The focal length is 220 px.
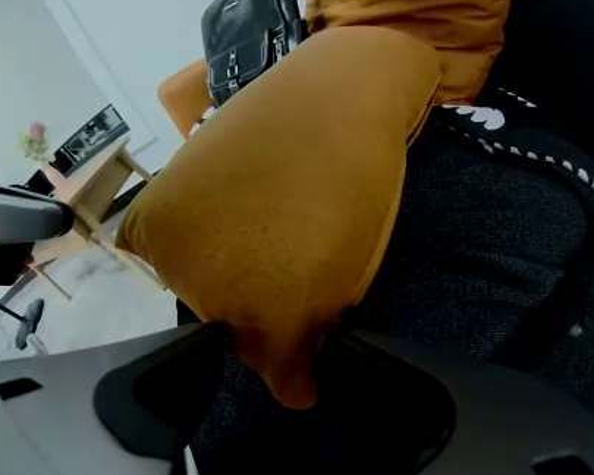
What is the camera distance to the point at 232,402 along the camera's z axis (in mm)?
132

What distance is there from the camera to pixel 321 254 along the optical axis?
0.325 ft

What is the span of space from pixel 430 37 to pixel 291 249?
13.30 inches

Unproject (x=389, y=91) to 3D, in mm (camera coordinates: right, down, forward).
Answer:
(67, -101, 133)

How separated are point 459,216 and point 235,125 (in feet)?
0.573

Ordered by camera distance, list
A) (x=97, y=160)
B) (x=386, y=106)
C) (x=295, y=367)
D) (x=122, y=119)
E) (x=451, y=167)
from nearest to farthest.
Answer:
1. (x=295, y=367)
2. (x=386, y=106)
3. (x=451, y=167)
4. (x=97, y=160)
5. (x=122, y=119)

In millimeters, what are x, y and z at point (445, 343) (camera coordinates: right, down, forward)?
(87, 63, 114)

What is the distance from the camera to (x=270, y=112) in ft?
0.382

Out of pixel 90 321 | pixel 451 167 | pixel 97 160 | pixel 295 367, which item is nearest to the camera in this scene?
pixel 295 367

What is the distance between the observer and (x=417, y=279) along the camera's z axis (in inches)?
5.54

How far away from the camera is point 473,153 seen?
0.596ft

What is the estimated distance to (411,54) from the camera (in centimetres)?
15.9

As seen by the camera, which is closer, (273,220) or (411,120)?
(273,220)

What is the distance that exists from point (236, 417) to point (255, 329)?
81 millimetres

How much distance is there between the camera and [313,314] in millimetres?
105

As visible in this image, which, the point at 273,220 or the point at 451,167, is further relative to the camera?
the point at 451,167

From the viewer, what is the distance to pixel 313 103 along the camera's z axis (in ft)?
0.385

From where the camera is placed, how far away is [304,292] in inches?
3.70

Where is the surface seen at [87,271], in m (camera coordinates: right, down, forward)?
(-1.236, 0.235, 0.993)

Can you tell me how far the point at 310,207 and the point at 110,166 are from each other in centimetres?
75.8

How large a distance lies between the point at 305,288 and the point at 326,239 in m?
0.023

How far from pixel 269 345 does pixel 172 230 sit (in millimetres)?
77

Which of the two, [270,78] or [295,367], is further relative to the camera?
[270,78]
